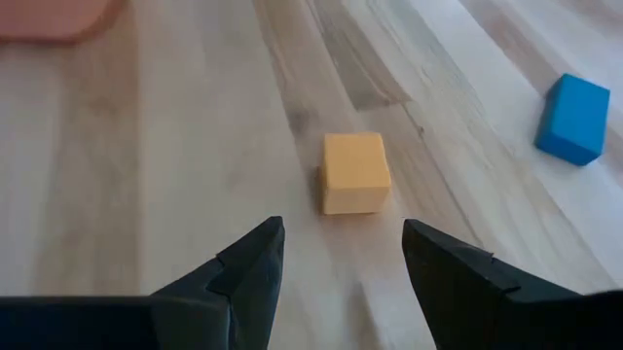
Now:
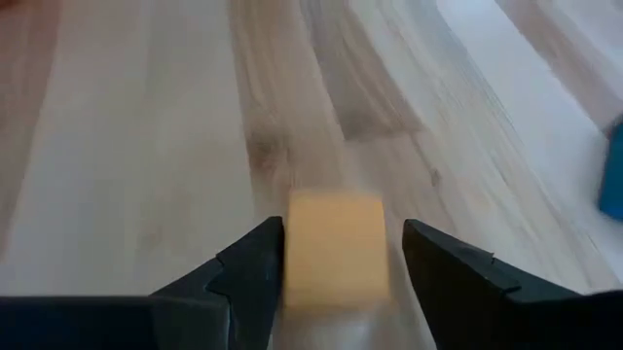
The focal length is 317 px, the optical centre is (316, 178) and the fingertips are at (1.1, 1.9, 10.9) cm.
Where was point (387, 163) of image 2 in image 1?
[387, 124]
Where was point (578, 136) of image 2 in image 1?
[524, 100]
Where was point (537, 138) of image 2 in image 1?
[494, 102]
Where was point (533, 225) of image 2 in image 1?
[490, 157]
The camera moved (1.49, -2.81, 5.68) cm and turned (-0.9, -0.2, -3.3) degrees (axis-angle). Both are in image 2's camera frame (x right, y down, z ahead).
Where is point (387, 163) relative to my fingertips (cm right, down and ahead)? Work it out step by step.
Match in image 1: (387, 124)
Lens distortion: small
Corrected for the turn = (387, 124) rotated by (0.9, 0.2, 3.3) degrees = (392, 123)
Disparity in y = 123 - 163 = -40 px
Pixels from centre = 123 - 178 = -55 px
Depth = (focal length * move down - pixels from centre * move ahead) / disparity = (317 * (-2.81) - (-55) * 5.68) / (-40) = (-890.77 - (-312.4)) / (-40) = -578.37 / (-40) = 14.5 cm
Right of the camera = (x - centre x) * depth / focal length = (387 - 316) * 14.5 / 317 = 3.2 cm
Down from the camera = (y - centre y) * depth / focal length = (163 - 178) * 14.5 / 317 = -0.7 cm
From the fingertips = (right, down, depth) - fingertips = (3.2, -0.7, 14.5) - (1.1, 1.9, 10.9) = (2.1, -2.6, 3.6) cm
Between the fingers? no
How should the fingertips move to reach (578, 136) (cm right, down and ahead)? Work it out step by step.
Match in image 1: (524, 100)
Lens distortion: small
Corrected for the turn = (524, 100) rotated by (0.9, 0.2, 3.3) degrees = (531, 107)
Disparity in x = 531 - 578 = -47 px
Pixels from centre = 531 - 316 = 215 px
Depth = (focal length * move right - pixels from centre * move ahead) / disparity = (317 * 1.49 - 215 * 5.68) / (-47) = (472.33 - 1221.2) / (-47) = -748.87 / (-47) = 15.9 cm
Right of the camera ≈ 13.4 cm
Down from the camera ≈ -2.1 cm
From the fingertips = (right, down, depth) - fingertips = (13.4, -2.1, 15.9) - (1.1, 1.9, 10.9) = (12.3, -4.0, 5.0) cm
Between the fingers? no
